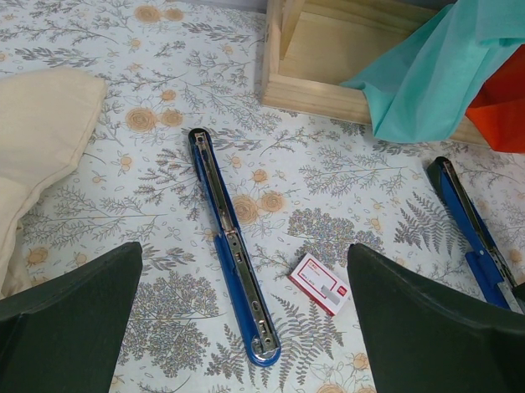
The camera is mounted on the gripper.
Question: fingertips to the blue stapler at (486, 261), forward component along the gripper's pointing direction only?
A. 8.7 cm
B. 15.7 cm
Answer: B.

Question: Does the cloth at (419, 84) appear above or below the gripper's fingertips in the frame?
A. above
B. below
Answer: A.

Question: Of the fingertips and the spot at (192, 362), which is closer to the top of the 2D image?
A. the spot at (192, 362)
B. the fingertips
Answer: B.

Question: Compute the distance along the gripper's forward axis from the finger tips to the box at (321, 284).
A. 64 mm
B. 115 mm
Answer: B.

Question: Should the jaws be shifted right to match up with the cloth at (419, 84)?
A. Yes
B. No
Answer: A.

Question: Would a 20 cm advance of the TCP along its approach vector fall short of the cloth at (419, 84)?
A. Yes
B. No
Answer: A.

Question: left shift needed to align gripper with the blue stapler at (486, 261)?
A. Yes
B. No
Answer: B.

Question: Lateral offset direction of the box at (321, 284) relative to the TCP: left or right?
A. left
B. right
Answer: B.

